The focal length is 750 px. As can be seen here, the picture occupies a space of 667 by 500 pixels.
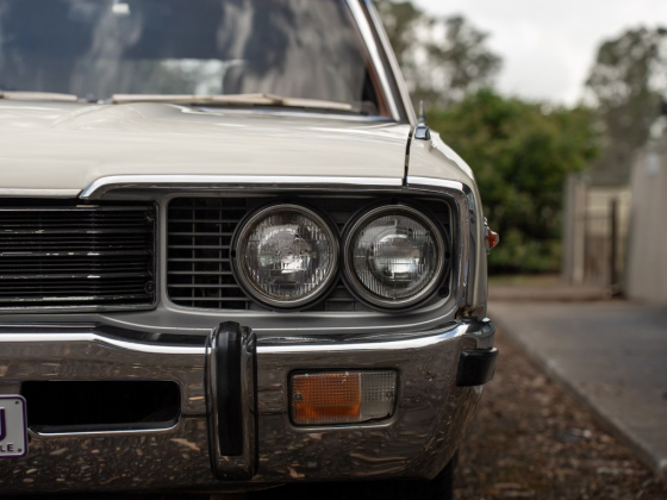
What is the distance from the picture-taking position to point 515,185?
670 inches

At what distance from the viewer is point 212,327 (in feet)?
5.28

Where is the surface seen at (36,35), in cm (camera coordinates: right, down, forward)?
(-102, -74, 257)

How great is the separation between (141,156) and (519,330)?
19.0 ft

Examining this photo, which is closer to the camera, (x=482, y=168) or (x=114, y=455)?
(x=114, y=455)

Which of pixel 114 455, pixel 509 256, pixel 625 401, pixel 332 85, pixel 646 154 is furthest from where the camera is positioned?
pixel 509 256

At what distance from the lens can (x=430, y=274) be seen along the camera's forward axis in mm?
1647

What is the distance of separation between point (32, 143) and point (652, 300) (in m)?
9.48

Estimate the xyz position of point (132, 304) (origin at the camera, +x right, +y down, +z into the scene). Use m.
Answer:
(-0.44, 0.12, 1.63)

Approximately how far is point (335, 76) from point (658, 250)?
26.6ft

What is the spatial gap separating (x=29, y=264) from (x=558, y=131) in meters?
17.8

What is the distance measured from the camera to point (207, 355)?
1.47 m

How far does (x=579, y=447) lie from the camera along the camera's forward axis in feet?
11.8

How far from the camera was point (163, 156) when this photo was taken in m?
1.60

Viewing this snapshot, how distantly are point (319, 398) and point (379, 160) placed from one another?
0.53 meters

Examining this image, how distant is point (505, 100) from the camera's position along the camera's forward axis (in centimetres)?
1870

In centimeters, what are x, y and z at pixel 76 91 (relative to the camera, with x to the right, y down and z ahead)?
(-86, -53, 250)

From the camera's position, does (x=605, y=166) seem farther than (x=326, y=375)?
Yes

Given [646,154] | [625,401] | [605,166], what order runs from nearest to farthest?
[625,401] < [646,154] < [605,166]

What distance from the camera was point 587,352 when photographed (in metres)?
5.58

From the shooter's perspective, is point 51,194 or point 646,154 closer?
point 51,194

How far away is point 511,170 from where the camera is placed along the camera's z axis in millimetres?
17100

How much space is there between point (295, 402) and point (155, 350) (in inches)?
11.9
